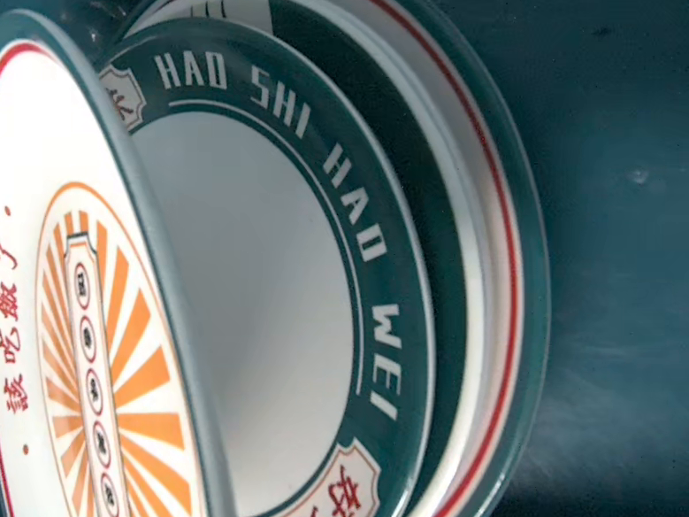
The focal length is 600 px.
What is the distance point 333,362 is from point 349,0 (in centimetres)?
9.4

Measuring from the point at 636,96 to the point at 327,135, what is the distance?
0.077 m

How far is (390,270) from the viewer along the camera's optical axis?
0.521ft

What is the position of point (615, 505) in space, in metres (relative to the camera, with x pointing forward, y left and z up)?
(0.175, -0.067, -0.060)

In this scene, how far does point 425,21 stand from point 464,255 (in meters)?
0.057

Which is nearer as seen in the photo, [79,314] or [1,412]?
[79,314]

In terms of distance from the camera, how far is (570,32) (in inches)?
6.84

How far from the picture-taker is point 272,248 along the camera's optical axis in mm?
182

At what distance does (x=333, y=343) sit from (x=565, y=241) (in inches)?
2.68

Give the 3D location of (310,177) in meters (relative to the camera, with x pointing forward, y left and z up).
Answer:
(0.170, 0.011, 0.021)

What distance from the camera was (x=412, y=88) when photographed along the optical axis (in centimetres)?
15.3

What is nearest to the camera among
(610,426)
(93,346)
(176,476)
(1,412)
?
(176,476)

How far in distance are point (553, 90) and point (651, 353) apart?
6.8cm

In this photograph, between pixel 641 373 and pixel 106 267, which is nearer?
pixel 106 267

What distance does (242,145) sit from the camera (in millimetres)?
182

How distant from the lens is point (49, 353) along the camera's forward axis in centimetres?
17.4

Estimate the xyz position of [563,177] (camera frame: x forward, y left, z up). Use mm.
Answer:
(178, -57, 21)

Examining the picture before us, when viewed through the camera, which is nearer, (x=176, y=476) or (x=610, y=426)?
(x=176, y=476)

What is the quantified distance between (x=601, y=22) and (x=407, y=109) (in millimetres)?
58

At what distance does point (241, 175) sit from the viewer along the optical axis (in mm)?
185

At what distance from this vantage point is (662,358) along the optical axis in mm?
169

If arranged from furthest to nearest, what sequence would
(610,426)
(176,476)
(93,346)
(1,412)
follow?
(1,412)
(610,426)
(93,346)
(176,476)

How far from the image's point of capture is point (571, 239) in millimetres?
177
